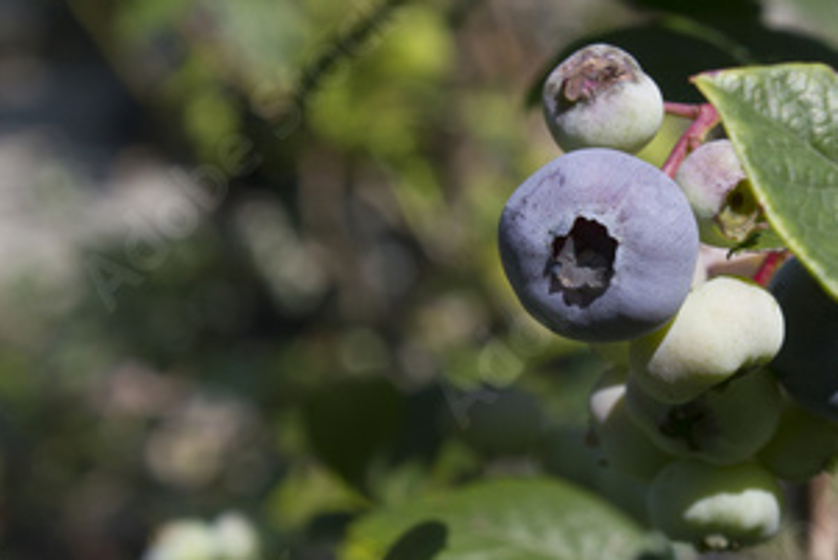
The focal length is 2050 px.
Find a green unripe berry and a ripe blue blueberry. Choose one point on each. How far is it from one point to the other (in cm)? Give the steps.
Green unripe berry: pixel (714, 419), depth: about 16.7 cm
Ripe blue blueberry: pixel (599, 246), depth: about 14.8 cm
Gap across the image: about 1.6 cm
Depth gap = 16.7 - 14.8 = 1.9 cm
Total distance = sqrt(gap across the image^2 + depth gap^2) = sqrt(1.6^2 + 1.9^2) = 2.5 cm
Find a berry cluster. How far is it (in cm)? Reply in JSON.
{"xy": [683, 313], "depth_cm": 15.3}
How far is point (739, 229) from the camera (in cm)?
15.4
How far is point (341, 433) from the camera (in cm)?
27.5
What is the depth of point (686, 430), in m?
0.168
